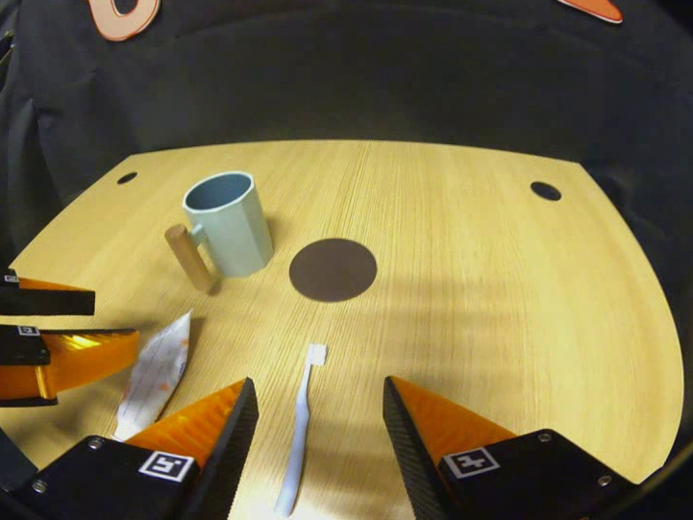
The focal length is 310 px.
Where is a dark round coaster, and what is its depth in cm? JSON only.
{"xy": [333, 269], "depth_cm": 31.8}
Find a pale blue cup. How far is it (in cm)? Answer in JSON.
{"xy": [228, 222], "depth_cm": 27.2}
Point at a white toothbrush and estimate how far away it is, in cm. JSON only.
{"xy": [300, 426], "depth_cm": 20.0}
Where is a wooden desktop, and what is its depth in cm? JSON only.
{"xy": [524, 319], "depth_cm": 23.7}
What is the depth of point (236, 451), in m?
0.093
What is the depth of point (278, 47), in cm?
41.5
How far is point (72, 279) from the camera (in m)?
0.364
